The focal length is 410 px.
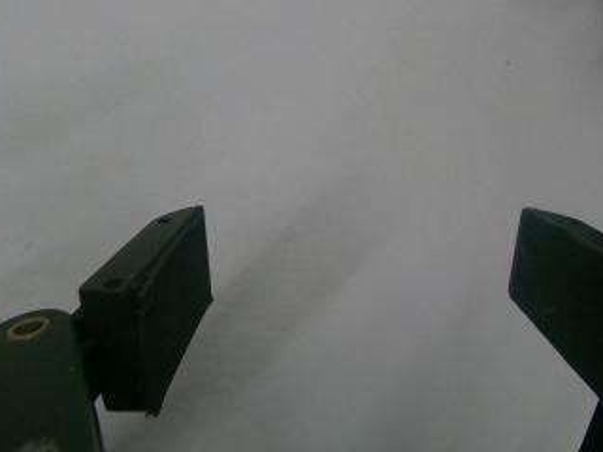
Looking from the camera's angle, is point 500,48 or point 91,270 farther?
point 500,48

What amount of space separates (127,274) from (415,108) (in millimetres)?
155

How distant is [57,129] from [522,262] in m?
0.153

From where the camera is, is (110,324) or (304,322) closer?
(110,324)

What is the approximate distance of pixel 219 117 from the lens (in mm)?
161

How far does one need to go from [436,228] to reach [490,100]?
0.272 feet

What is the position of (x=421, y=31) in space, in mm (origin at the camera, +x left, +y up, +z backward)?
(-61, 100, -207)

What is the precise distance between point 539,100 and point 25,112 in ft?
0.761

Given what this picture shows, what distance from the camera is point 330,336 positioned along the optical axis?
140 millimetres

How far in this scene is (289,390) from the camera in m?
0.131

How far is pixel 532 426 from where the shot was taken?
0.144 metres

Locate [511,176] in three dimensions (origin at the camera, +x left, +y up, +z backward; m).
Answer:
(-0.098, 0.023, -0.185)

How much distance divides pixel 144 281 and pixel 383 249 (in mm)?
104

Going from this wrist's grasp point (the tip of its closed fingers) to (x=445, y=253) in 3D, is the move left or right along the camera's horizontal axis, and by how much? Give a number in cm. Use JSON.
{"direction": "right", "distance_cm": 4.3}

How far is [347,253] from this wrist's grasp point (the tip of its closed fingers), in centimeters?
4.2

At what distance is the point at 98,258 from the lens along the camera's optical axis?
0.434 ft

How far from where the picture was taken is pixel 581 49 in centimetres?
23.4

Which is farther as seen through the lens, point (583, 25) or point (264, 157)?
point (583, 25)

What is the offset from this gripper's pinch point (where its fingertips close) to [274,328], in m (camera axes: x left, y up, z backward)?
(0.024, -0.032, -0.026)

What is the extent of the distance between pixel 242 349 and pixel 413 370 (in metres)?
0.060

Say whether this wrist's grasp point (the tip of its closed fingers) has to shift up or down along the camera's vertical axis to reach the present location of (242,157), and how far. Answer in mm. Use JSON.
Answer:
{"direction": "up", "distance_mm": 28}

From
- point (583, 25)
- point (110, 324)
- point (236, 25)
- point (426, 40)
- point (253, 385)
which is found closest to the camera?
point (110, 324)

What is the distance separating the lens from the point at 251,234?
147 millimetres

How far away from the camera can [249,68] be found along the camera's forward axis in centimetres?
17.3

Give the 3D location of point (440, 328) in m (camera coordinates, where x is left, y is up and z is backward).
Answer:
(-0.052, -0.038, -0.150)

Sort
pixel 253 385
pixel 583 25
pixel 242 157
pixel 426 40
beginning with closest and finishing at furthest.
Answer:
pixel 253 385, pixel 242 157, pixel 426 40, pixel 583 25

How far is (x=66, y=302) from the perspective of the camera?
0.126m
